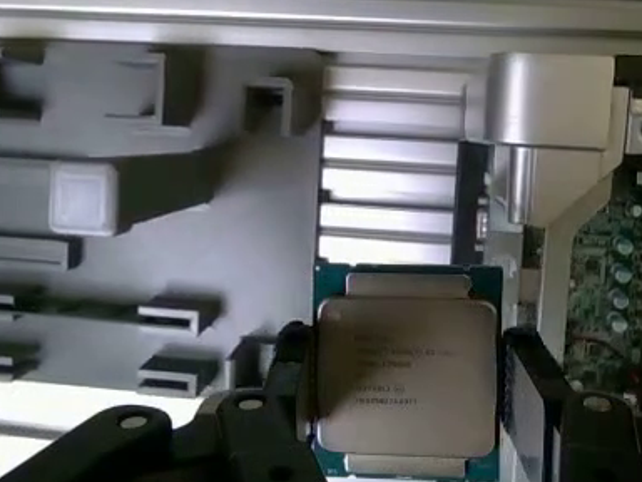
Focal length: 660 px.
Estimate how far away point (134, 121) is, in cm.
34.9
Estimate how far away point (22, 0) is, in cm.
39.1
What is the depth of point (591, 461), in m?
0.085
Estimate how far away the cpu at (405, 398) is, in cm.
13.8
